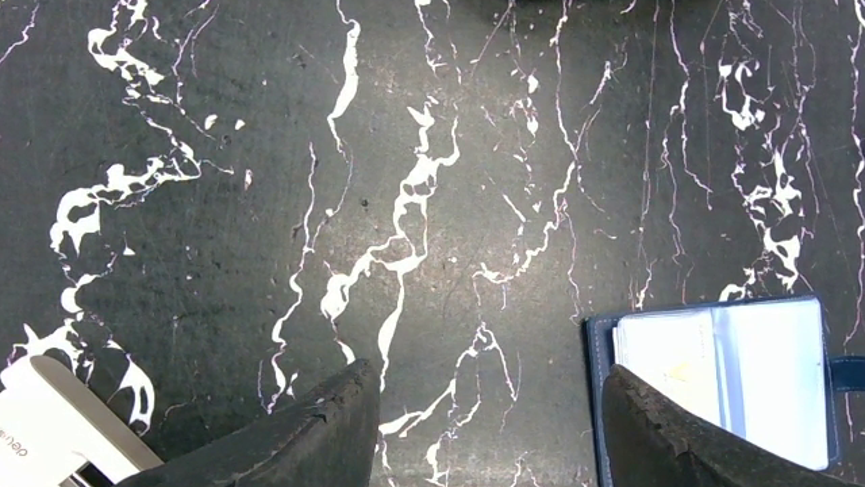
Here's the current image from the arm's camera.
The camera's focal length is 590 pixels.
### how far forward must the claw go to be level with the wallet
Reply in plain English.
I'd say 101 millimeters.

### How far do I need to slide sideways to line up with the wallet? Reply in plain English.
Probably 131 millimeters to the right.

